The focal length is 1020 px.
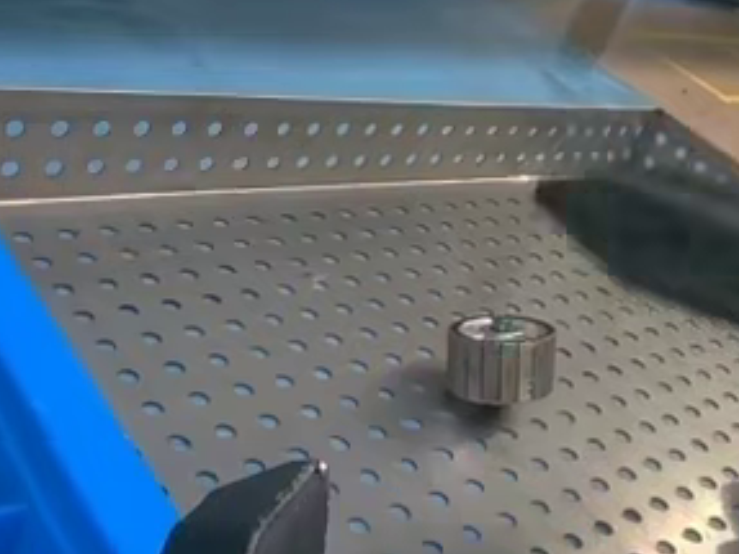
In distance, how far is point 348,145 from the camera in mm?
430

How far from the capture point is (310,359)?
0.31 meters

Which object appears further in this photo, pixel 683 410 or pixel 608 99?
pixel 608 99

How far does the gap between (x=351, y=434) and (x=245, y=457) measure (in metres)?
0.04

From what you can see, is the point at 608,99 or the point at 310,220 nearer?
the point at 310,220

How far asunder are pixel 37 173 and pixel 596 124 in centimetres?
29.3

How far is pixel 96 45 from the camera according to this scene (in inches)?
18.12

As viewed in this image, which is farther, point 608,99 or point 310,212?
point 608,99

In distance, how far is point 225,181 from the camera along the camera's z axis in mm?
397

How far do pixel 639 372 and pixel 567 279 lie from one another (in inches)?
2.52

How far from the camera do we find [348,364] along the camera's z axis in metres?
0.32

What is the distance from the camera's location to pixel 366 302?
356 millimetres

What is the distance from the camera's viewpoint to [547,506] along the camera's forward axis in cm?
29.1

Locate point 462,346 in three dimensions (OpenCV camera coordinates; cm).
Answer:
(2.9, 2.2, 31.5)

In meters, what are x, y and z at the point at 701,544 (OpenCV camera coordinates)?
(0.103, 0.083, 0.299)

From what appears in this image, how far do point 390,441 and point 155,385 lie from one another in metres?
0.07

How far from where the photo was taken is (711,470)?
1.097 feet

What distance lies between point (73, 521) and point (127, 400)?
0.10 meters

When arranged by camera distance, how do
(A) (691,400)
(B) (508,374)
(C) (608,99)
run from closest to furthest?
(B) (508,374)
(A) (691,400)
(C) (608,99)

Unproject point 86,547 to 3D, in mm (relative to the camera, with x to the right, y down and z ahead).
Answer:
(-47, 45, 168)

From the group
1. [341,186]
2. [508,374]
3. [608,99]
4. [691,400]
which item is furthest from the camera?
[608,99]

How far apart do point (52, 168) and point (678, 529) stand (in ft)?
0.77

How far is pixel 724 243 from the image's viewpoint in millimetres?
209
